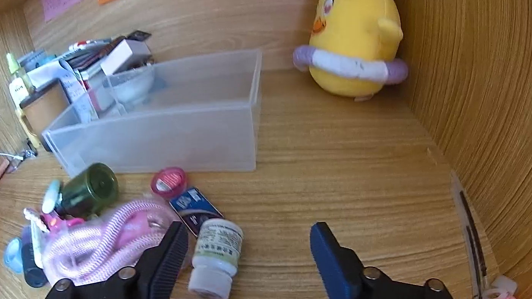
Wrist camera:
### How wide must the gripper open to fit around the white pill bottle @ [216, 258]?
2.8 centimetres wide.

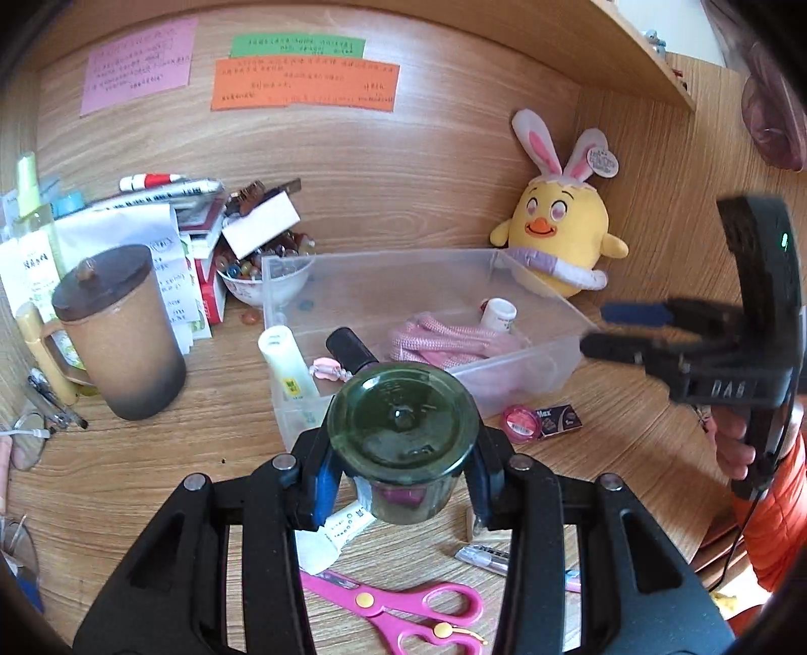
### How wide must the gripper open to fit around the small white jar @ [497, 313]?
3.0 centimetres wide.

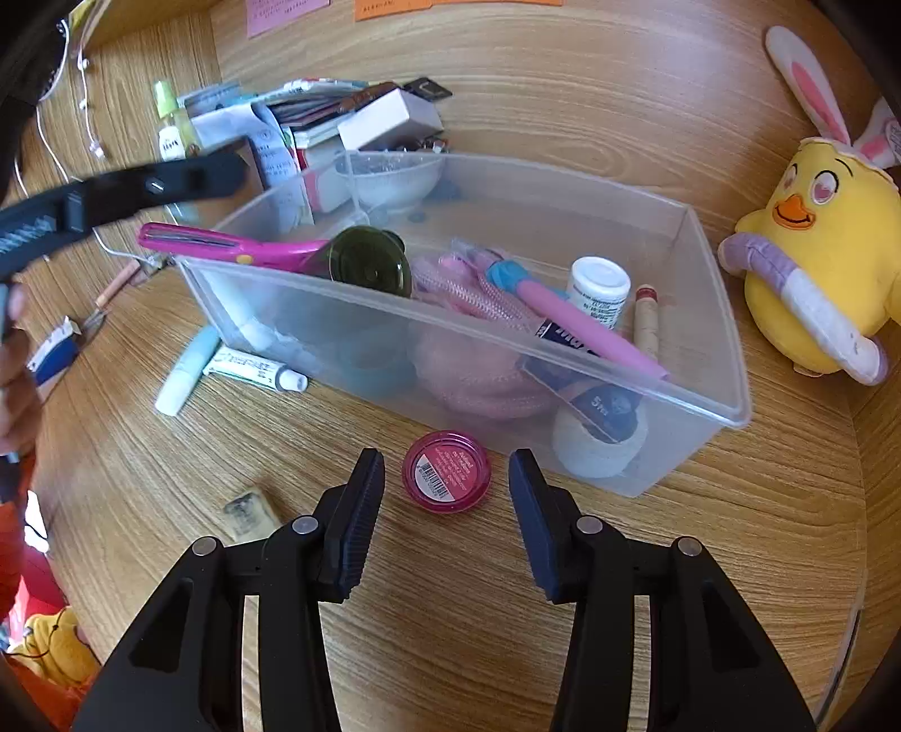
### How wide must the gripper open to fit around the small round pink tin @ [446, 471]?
3.5 centimetres wide.

